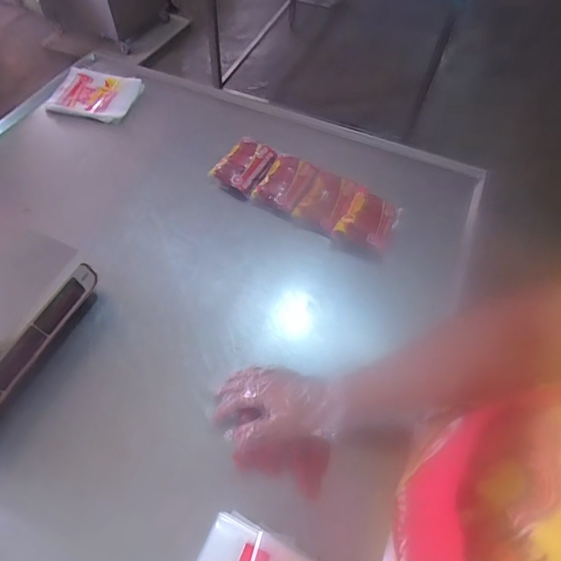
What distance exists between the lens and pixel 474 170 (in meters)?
0.894

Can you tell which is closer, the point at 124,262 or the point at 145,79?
the point at 124,262

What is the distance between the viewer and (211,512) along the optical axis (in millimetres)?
603

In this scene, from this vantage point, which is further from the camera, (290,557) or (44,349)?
(44,349)

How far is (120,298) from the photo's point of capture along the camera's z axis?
2.363 ft

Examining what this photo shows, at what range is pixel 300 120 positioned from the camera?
95.9 centimetres

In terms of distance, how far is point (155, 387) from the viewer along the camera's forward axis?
0.659m

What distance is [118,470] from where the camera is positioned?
0.604 metres

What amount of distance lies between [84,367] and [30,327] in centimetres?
10.2

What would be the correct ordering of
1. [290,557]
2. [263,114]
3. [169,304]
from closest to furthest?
1. [290,557]
2. [169,304]
3. [263,114]

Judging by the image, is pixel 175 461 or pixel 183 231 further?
pixel 183 231

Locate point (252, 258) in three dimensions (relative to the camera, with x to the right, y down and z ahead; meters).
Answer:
(-0.053, -0.041, 0.765)

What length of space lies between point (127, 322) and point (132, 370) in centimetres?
8.7

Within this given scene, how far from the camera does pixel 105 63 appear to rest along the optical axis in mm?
1083

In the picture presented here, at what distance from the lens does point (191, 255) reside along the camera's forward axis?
2.539ft

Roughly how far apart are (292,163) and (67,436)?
633 mm

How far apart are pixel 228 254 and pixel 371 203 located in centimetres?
29.6

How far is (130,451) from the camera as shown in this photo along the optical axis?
62.0 centimetres

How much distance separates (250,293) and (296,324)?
102 mm

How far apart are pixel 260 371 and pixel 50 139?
787 millimetres

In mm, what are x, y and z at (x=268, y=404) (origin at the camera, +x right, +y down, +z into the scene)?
(-16, 167, 544)

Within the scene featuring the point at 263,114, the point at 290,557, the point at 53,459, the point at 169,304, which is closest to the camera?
the point at 290,557

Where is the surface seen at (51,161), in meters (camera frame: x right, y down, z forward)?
(-0.535, -0.277, 0.936)
